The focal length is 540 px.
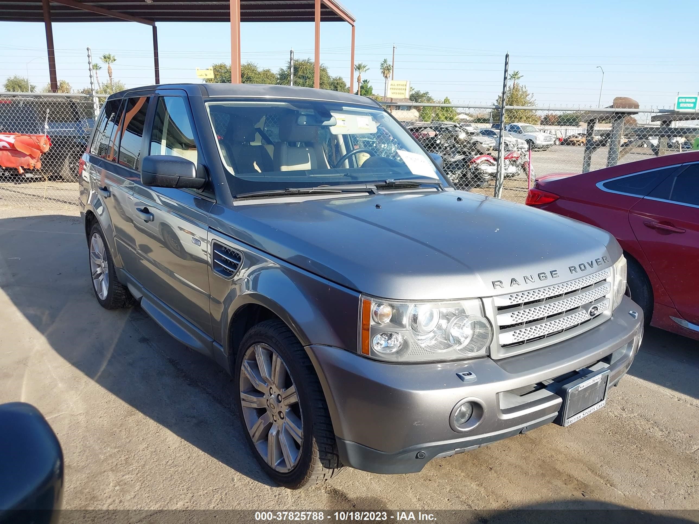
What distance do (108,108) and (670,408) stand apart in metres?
5.08

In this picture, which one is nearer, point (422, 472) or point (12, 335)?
point (422, 472)

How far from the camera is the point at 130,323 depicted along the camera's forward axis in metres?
4.72

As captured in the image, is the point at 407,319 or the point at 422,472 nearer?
the point at 407,319

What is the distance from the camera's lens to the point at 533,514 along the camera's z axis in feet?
8.07

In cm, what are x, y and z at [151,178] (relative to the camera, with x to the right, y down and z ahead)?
(-106, -45, 292)

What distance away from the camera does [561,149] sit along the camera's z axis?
16016 mm

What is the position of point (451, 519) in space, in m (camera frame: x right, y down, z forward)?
(0.46, 1.16, 2.43)

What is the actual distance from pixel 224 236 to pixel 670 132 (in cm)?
769

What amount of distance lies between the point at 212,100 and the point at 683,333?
12.2 feet

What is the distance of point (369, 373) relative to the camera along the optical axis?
6.64 ft

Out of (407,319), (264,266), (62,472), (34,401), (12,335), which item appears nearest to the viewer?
(62,472)

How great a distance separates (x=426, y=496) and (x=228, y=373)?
4.03ft

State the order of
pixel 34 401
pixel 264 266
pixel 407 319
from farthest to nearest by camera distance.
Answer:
pixel 34 401 → pixel 264 266 → pixel 407 319

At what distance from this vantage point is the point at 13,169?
12.4 meters

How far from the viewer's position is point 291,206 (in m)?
2.84

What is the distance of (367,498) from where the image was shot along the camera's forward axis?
256 cm

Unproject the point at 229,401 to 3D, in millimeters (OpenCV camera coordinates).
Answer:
(-765, 884, 3443)

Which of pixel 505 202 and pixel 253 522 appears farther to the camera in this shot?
pixel 505 202

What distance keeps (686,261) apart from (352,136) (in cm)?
256

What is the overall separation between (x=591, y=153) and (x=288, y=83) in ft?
74.3

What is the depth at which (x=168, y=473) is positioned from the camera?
2746mm

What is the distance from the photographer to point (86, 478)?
2686mm
